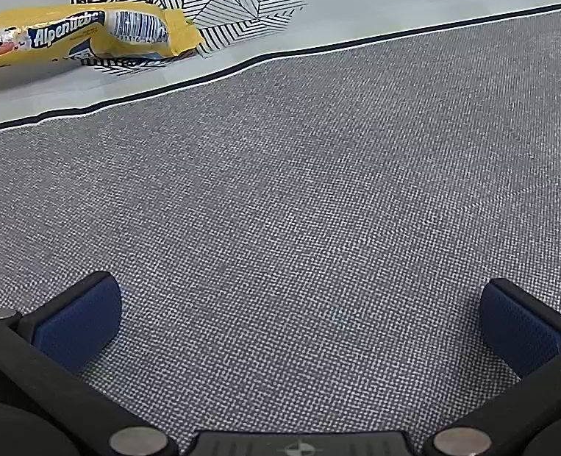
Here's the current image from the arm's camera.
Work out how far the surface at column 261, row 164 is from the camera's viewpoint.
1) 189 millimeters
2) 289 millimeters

1)

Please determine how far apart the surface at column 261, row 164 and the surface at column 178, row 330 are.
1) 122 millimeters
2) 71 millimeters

2)

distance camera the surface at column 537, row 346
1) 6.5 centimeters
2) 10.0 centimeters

2)

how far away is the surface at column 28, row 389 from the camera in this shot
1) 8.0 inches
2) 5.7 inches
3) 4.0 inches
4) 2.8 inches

4)

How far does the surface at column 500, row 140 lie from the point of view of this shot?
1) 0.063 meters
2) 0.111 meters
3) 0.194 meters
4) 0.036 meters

3)

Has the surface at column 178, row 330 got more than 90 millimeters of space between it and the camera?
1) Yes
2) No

1)

